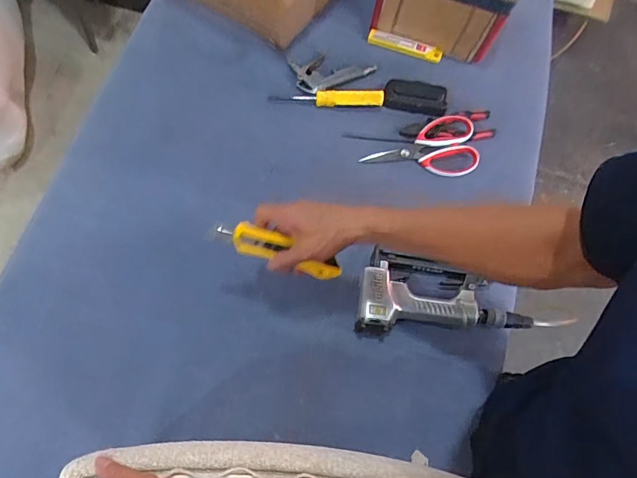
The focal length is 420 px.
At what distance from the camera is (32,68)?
1629 mm

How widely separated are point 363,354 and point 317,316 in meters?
0.087

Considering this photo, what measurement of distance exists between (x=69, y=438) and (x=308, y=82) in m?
0.681

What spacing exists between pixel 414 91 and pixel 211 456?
654mm

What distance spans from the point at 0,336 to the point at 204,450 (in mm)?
389

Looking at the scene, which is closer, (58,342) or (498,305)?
(58,342)

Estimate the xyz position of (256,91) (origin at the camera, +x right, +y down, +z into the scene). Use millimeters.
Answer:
(-110, -248, 739)

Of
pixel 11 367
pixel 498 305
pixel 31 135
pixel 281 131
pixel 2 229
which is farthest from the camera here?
pixel 31 135

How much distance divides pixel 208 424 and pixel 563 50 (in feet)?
5.772

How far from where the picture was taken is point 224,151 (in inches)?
28.02

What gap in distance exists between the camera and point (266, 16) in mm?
783

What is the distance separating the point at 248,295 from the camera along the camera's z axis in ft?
2.001

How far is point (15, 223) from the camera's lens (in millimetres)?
1443

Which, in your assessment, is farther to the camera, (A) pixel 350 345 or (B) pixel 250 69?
(B) pixel 250 69

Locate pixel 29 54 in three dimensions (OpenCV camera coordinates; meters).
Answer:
(-1.157, -0.730, 1.646)

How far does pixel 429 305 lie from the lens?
61.5cm

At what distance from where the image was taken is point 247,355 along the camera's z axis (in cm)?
58.9

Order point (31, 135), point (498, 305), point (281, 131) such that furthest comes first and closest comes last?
point (31, 135), point (281, 131), point (498, 305)

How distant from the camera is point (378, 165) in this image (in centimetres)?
72.7

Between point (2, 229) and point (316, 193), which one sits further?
point (2, 229)

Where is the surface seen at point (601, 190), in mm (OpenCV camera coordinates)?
(230, -37, 379)

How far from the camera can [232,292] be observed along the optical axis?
1.998 ft

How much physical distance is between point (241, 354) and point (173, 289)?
143 mm
